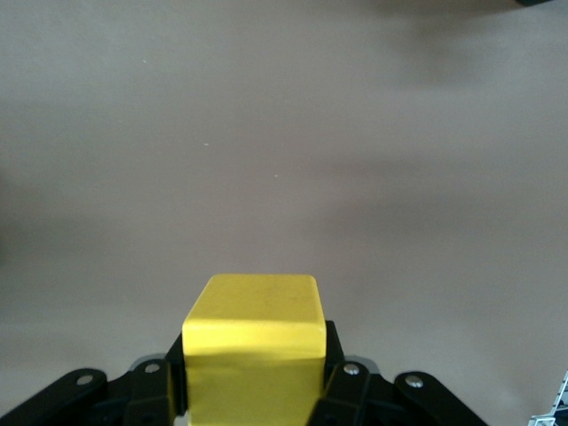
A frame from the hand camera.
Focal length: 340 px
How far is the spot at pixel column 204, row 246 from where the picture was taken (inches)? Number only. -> 23.9
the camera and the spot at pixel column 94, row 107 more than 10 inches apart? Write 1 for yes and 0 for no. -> 1
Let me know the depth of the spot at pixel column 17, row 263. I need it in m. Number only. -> 0.585
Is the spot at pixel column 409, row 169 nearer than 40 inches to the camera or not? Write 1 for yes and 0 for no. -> 1
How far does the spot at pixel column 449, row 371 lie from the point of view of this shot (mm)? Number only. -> 774
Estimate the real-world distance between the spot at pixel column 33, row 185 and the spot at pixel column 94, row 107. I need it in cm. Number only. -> 16.5
